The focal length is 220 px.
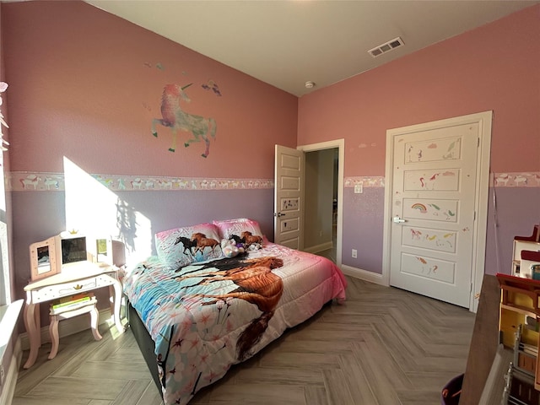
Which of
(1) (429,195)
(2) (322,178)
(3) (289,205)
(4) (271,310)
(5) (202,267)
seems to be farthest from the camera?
(2) (322,178)

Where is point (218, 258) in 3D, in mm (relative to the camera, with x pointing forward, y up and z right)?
(2432, -616, -561)

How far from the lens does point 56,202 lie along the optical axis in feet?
6.33

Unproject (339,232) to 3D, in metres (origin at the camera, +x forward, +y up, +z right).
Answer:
(3.51, -0.47, 1.10)

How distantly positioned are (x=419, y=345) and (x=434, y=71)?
2864 mm

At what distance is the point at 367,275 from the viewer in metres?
3.18

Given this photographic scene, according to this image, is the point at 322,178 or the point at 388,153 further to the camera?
the point at 322,178

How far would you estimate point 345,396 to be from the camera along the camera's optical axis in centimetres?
143

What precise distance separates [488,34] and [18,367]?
4959 mm

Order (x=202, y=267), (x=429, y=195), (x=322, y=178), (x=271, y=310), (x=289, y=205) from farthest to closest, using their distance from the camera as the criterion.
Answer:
(x=322, y=178) → (x=289, y=205) → (x=429, y=195) → (x=202, y=267) → (x=271, y=310)

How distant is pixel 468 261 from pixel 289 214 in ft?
7.44

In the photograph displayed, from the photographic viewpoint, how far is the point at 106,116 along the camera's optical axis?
2.14 meters

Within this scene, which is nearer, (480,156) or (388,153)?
(480,156)

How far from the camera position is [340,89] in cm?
338

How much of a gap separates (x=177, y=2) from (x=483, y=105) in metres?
3.11

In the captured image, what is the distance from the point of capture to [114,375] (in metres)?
1.59

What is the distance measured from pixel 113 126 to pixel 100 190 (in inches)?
25.3

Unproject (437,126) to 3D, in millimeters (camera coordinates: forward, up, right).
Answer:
(2529, 872, 1914)

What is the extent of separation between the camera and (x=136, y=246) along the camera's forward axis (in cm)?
235

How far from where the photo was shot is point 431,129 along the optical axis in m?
2.59

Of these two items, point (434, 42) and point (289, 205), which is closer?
point (434, 42)

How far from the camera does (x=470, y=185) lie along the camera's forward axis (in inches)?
92.4

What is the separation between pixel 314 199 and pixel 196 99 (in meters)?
2.78
